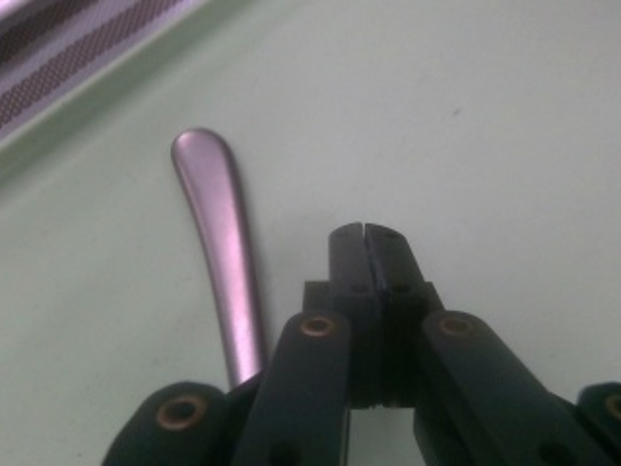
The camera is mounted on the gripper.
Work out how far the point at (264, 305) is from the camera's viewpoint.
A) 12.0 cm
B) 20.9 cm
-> A)
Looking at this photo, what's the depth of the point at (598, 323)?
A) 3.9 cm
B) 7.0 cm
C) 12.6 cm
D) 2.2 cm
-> C)
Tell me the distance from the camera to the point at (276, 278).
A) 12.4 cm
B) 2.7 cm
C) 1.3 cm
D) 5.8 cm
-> A)
